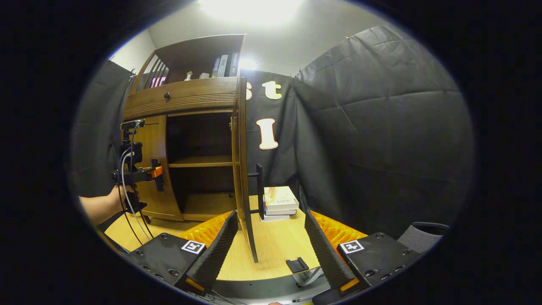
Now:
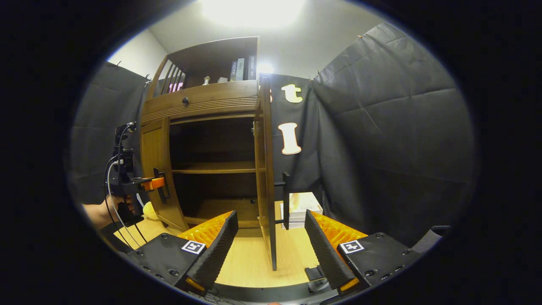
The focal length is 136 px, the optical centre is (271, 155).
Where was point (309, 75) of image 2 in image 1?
[290, 73]
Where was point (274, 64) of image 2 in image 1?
[258, 61]
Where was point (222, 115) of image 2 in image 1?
[202, 111]
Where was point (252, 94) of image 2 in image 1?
[231, 90]
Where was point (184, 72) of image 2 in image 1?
[168, 67]
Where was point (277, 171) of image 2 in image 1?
[253, 164]
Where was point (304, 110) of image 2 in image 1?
[283, 106]
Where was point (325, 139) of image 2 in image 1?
[302, 135]
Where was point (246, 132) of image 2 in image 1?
[225, 127]
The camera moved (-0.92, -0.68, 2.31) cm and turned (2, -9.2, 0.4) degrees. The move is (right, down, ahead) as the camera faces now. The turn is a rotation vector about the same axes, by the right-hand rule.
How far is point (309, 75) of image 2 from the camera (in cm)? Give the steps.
Match in image 1: (290, 73)
Lens distortion: too large to triangulate
Depth ≈ 137.1 cm
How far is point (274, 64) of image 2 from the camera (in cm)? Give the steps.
Match in image 1: (258, 61)
Lens distortion: too large to triangulate
Depth ≈ 132.4 cm
